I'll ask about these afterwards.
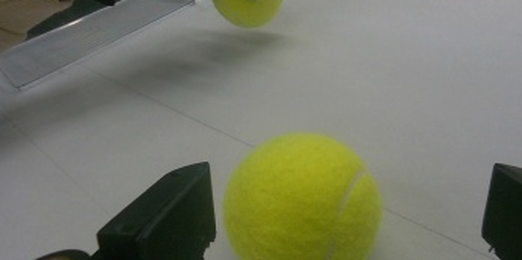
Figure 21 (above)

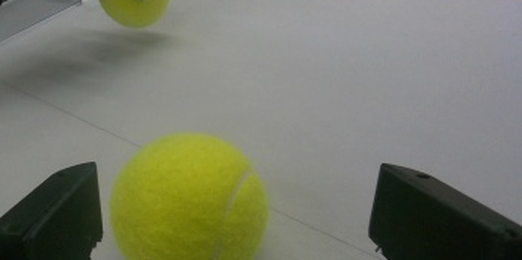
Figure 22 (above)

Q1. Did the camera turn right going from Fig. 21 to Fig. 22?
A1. yes

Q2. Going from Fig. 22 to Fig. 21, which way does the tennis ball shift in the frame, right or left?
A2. right

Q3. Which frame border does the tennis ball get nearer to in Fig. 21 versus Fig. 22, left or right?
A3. right

